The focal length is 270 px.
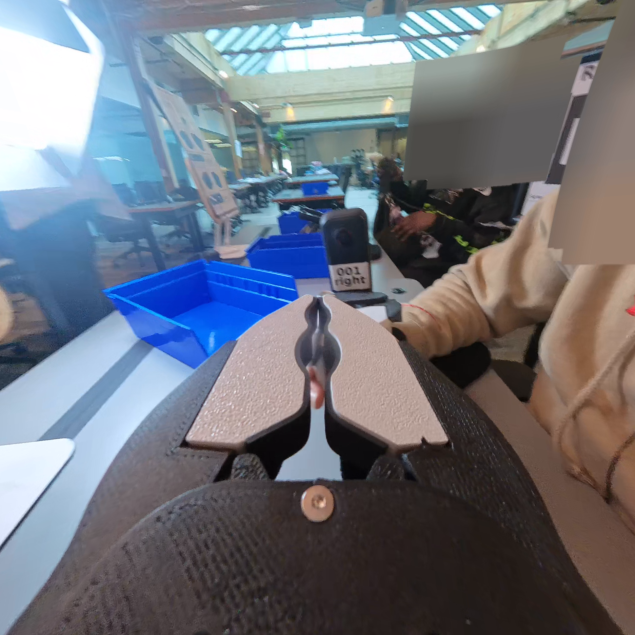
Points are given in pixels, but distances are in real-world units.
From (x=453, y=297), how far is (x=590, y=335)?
164mm

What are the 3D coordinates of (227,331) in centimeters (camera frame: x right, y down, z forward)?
(-17.8, 2.7, 54.5)

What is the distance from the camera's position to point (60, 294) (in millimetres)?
1849

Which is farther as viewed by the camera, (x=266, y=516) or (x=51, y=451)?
(x=51, y=451)

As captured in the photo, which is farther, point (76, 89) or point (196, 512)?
point (76, 89)

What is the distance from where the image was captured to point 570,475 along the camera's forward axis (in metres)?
0.26

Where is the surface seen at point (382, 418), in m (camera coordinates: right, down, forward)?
(0.017, 0.026, 0.070)

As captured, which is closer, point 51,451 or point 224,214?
point 51,451

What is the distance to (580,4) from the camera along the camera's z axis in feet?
12.90

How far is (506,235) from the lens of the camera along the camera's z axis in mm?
825

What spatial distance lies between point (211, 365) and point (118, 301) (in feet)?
1.71

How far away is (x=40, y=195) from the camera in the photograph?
5.071 feet

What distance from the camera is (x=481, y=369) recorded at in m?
0.39

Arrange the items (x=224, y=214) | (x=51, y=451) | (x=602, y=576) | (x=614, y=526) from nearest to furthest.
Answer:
(x=602, y=576) < (x=614, y=526) < (x=51, y=451) < (x=224, y=214)

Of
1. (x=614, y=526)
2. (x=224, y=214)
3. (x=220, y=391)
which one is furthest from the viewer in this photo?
(x=224, y=214)

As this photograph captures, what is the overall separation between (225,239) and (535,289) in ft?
3.95

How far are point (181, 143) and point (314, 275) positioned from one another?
0.67 meters

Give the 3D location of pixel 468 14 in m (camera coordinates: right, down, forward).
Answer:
(2.648, -5.340, 4.761)

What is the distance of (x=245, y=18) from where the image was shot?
386.4 centimetres

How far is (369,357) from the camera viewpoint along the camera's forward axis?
0.293ft

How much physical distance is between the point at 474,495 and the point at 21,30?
0.55 meters

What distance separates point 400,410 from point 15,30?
0.53 meters

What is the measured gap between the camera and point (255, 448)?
0.211ft
